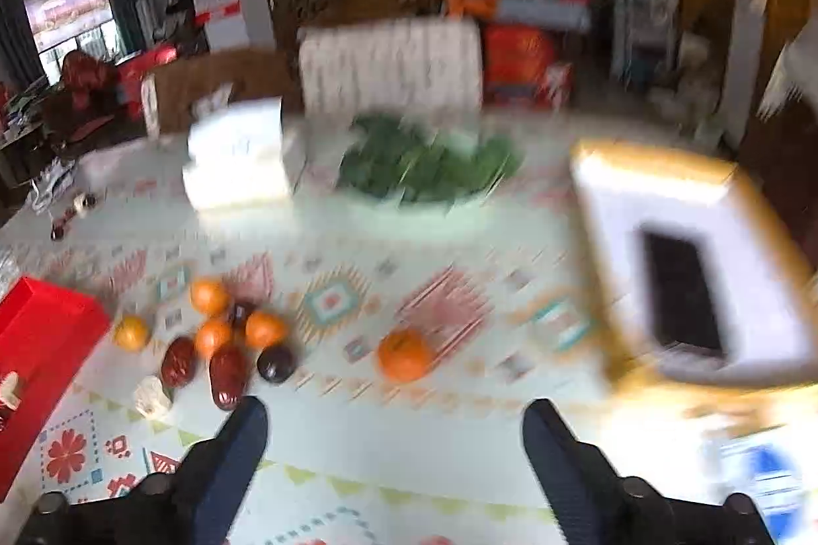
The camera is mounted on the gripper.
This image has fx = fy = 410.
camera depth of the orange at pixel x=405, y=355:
10 in.
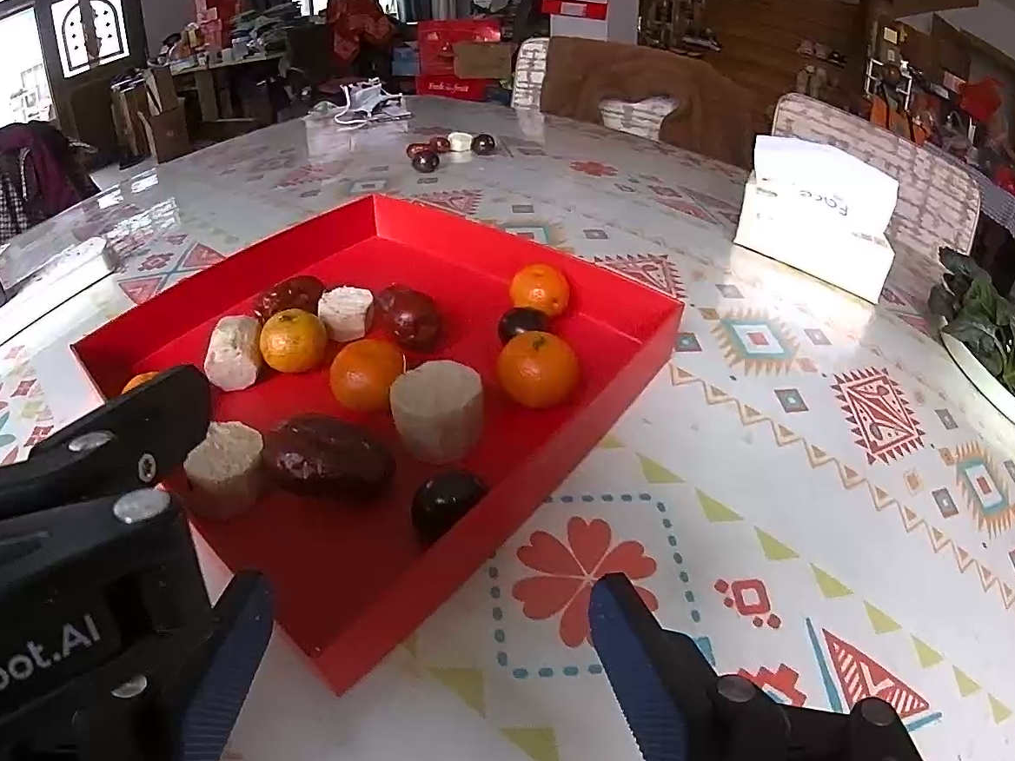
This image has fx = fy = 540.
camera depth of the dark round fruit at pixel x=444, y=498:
7 in.
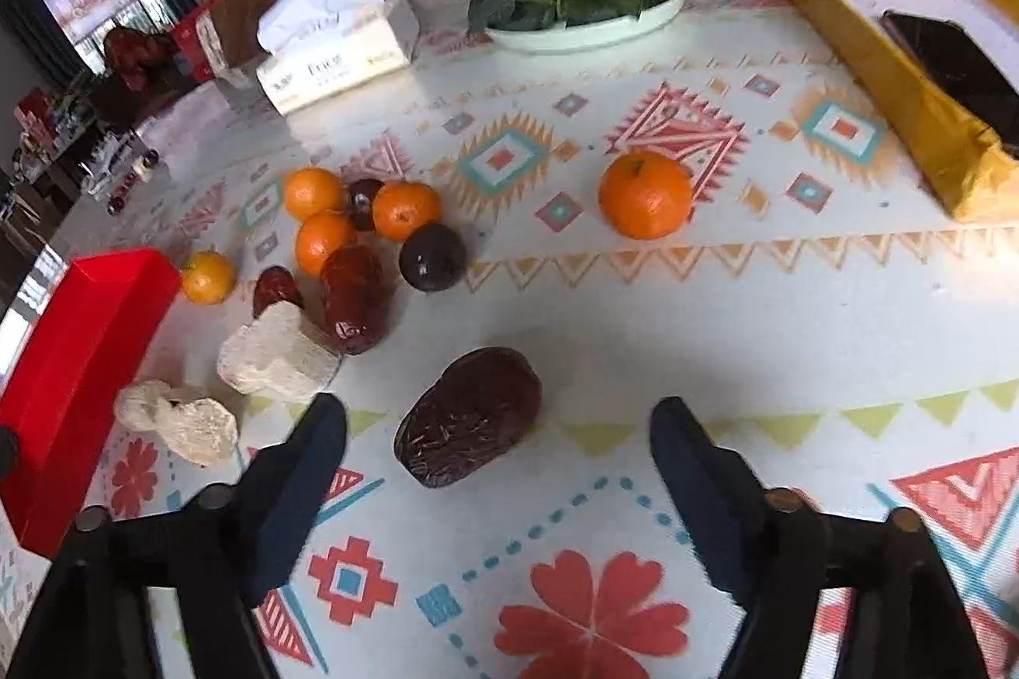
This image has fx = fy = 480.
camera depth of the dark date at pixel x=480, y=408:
5 in.
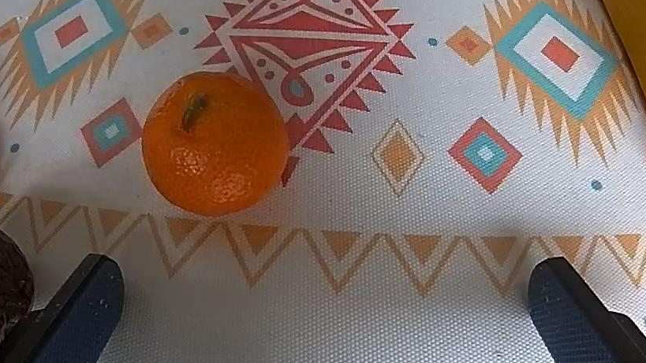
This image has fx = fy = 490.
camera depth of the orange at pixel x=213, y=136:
4 in.
